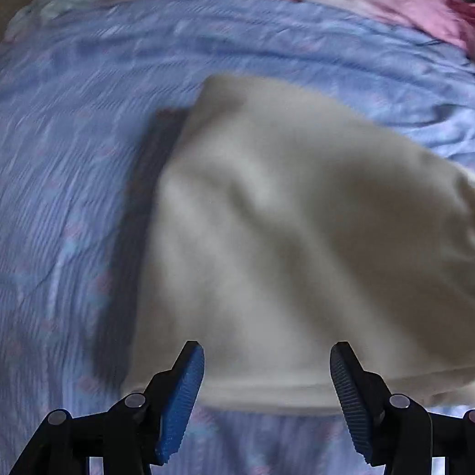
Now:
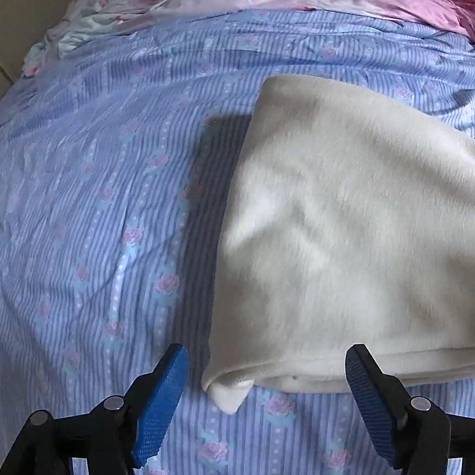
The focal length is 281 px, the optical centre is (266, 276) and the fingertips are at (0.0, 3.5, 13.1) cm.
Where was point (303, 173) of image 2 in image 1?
[242, 178]
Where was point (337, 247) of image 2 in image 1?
[269, 261]
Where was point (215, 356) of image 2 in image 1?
[137, 363]
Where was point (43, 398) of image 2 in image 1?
out of view
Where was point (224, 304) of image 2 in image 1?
[150, 311]
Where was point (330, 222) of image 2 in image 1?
[264, 232]
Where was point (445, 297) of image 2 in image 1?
[380, 322]
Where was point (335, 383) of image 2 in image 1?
[259, 403]
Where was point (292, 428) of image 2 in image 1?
[214, 440]
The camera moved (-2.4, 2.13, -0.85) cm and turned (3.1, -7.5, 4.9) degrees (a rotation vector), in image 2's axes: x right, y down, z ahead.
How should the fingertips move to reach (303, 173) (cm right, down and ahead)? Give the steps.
Same point in image 1: (242, 178)
Lens distortion: too large to triangulate
Depth ≈ 19.1 cm
Right of the camera ≈ 2.7 cm
Down from the camera ≈ -7.3 cm
Offset = (right, down, depth) − fingertips = (2.7, -7.3, 19.1) − (0.0, 3.5, 13.1) = (2.7, -10.8, 6.0) cm
Is that point where the fingertips would close? no
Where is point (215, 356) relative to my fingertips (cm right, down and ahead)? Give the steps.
Same point in image 1: (137, 363)
Lens distortion: too large to triangulate
Depth ≈ 16.9 cm
Right of the camera ≈ -3.2 cm
Down from the camera ≈ 5.0 cm
Offset = (right, down, depth) − fingertips = (-3.2, 5.0, 16.9) − (0.0, 3.5, 13.1) = (-3.2, 1.5, 3.8) cm
Is that point where the fingertips would close? no
